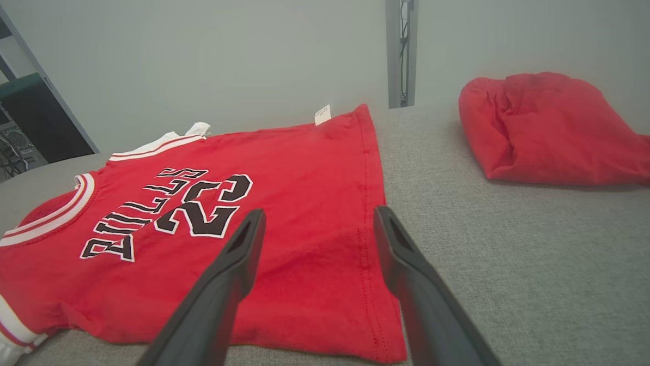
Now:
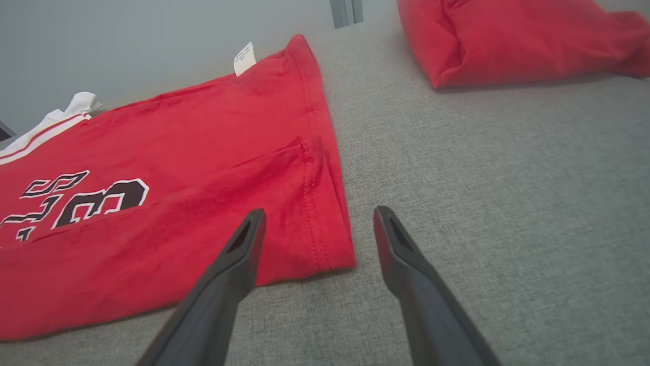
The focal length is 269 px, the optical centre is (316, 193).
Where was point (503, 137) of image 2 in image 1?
[546, 229]
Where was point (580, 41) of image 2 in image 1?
[614, 158]
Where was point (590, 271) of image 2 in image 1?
[613, 348]
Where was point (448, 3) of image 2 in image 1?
[502, 109]
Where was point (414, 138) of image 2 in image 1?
[471, 219]
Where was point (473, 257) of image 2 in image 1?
[519, 324]
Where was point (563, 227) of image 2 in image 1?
[593, 311]
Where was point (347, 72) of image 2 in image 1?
[412, 152]
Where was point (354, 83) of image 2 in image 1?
[418, 162]
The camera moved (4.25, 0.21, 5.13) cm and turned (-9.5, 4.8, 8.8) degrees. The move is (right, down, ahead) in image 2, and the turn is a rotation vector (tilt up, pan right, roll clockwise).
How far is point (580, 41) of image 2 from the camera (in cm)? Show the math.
Match in image 1: (614, 158)
Lens distortion: too large to triangulate
Depth by eye ≈ 17.9 cm
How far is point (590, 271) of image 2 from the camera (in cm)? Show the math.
Match in image 1: (613, 348)
Lens distortion: too large to triangulate
Depth by eye ≈ 11.3 cm
